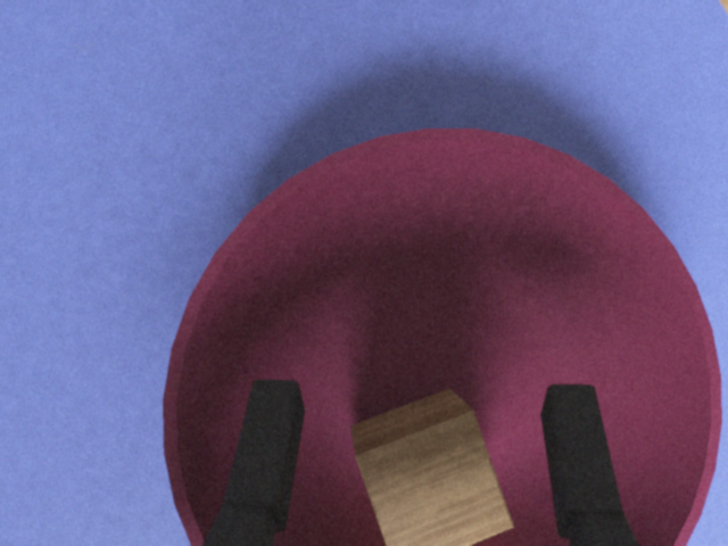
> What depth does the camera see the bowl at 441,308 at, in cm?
From the viewpoint of this photo, the bowl at 441,308 is 17.5cm away.
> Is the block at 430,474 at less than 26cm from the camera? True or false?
True
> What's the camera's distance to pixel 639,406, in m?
Pixel 639,406 lies at roughly 0.163m from the camera.
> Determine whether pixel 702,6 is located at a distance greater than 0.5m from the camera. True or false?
False
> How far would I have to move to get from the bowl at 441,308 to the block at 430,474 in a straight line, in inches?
A straight line from the bowl at 441,308 to the block at 430,474 would be 2.0in long.
